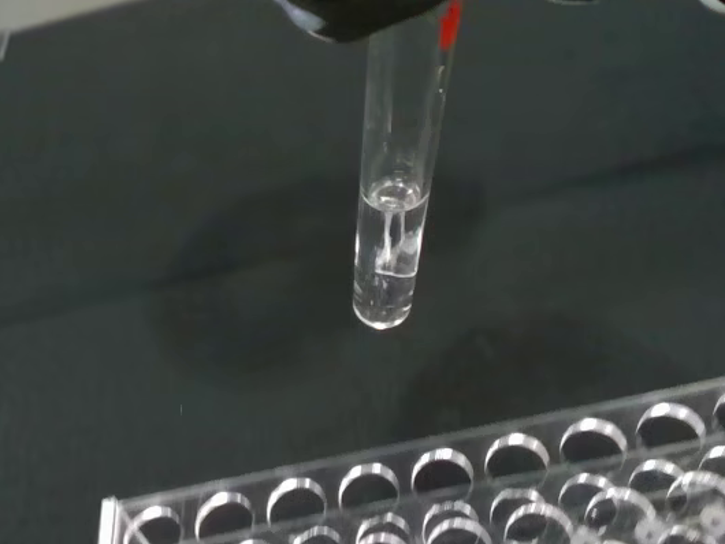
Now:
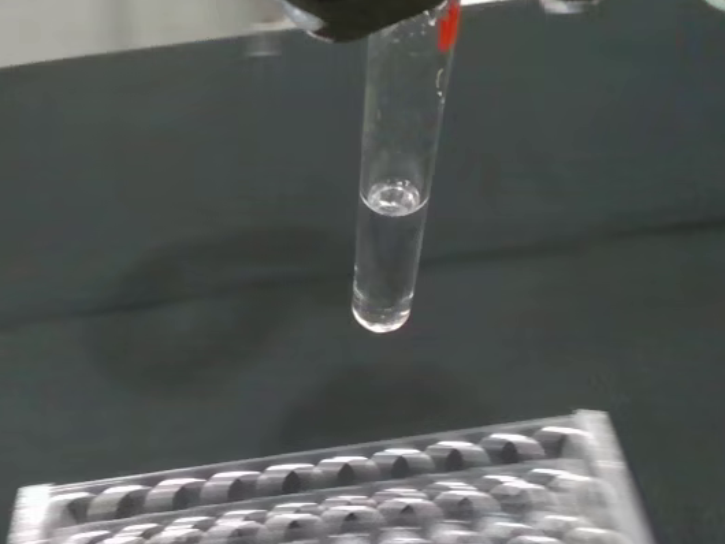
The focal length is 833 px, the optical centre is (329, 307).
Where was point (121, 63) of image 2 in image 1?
[160, 1]
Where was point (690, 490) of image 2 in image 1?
out of view
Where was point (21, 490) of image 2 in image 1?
[102, 502]
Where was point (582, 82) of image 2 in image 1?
out of view
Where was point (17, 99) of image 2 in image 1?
[51, 56]
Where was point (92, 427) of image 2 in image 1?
[180, 414]
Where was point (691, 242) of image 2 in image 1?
out of view
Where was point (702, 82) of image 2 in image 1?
out of view
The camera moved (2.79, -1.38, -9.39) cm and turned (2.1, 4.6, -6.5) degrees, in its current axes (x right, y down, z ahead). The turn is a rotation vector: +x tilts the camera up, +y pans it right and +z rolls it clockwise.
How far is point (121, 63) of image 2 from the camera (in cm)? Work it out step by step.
In image 1: (160, 1)
Lens distortion: small
With the camera's turn undone = (160, 1) rotated by (-2.1, -4.6, 6.5) degrees = (126, 9)
Disparity in y = 9 - 63 = -54 px
Pixels from centre = 9 - 307 = -298 px
Depth = (focal length * move down - pixels from centre * move ahead) / disparity = (833 * (-1.38) - (-298) * (-9.39)) / (-54) = (-1149.54 - 2798.22) / (-54) = -3947.76 / (-54) = 73.1 cm
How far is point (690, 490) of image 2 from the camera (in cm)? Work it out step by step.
In image 1: out of view, so can't triangulate
Depth ≈ 42.6 cm
